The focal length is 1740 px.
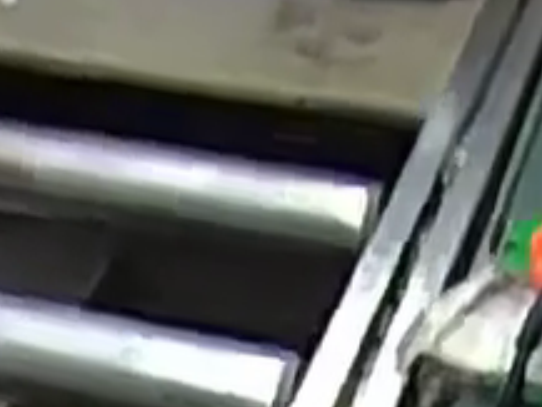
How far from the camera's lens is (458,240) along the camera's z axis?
803 mm

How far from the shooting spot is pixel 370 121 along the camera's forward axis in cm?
92.3

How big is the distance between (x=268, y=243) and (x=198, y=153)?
0.203ft

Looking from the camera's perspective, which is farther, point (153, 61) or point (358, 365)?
point (153, 61)

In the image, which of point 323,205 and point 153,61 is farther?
point 153,61

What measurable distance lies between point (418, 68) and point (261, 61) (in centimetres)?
8.8

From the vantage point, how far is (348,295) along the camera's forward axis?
2.568ft

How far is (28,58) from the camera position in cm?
98.6

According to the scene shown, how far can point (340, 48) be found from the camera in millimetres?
1003

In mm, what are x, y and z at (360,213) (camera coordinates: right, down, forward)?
(44, 5, 872)

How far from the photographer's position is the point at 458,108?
0.890 m

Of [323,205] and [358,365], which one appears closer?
[358,365]

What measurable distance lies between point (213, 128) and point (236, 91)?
0.026 metres

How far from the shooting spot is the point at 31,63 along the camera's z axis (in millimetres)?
991

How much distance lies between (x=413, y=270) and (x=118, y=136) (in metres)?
0.216

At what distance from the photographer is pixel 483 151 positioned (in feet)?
2.923

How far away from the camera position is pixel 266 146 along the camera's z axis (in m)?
0.949

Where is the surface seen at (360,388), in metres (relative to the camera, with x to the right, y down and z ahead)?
(0.039, 0.080, 0.764)

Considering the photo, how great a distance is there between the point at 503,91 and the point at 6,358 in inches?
11.96

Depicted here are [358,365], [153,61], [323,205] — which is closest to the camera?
[358,365]

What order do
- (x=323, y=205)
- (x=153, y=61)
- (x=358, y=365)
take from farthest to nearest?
(x=153, y=61) → (x=323, y=205) → (x=358, y=365)

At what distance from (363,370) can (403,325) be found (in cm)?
2.6

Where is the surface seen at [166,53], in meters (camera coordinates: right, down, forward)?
(-0.059, -0.085, 0.984)
